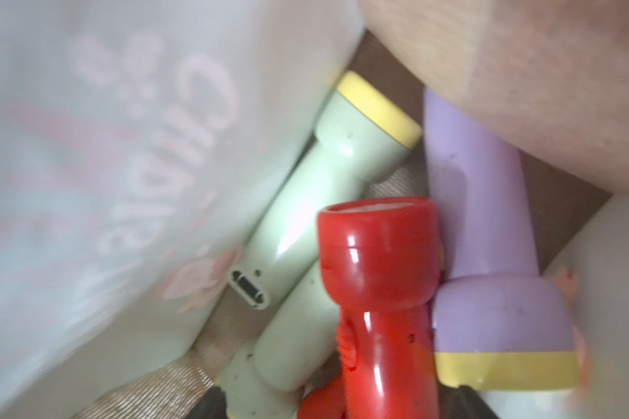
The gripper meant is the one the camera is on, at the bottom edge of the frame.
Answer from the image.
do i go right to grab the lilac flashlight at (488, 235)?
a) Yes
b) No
a
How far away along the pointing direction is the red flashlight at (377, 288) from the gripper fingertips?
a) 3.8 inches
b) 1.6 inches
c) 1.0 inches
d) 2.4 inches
c
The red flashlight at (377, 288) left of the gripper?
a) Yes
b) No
b
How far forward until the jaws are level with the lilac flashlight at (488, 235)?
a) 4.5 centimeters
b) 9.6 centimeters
a
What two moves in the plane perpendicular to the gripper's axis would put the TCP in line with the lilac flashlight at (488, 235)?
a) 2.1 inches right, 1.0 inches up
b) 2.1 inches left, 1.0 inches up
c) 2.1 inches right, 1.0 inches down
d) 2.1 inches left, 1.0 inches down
a
